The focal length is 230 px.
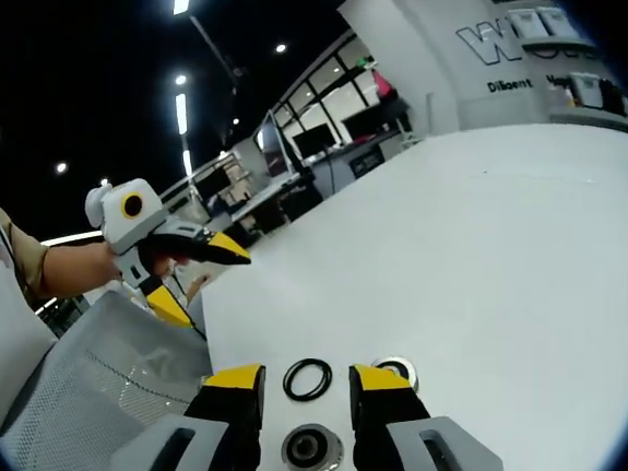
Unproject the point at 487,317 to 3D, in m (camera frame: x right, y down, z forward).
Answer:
(0.150, 0.067, 0.148)

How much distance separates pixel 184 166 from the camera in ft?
13.99

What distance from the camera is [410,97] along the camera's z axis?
1862 millimetres

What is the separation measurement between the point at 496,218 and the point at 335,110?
3934 millimetres

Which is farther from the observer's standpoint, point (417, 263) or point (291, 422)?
point (417, 263)

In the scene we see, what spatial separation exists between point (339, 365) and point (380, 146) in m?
2.28

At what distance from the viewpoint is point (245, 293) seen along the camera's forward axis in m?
0.42

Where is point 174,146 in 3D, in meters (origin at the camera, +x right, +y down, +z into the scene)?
(-2.523, -1.663, 3.441)

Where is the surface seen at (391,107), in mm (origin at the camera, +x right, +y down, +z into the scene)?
(791, -1313, 2008)

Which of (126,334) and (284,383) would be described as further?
(126,334)

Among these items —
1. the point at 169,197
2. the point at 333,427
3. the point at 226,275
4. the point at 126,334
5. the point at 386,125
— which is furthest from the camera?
the point at 169,197

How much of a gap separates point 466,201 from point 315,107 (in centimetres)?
418.3

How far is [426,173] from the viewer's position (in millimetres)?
540

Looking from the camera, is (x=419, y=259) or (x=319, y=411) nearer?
(x=319, y=411)

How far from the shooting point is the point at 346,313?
0.25m

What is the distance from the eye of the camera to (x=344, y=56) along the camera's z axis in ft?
8.87

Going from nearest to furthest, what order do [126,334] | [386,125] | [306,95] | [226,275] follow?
[126,334], [226,275], [386,125], [306,95]

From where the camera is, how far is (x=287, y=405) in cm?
16.5

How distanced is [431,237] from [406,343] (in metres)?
0.17

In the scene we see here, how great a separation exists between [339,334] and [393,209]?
0.973 feet

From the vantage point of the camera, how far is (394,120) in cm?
213.7

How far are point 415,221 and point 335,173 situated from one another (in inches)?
70.97

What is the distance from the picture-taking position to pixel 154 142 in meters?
2.87
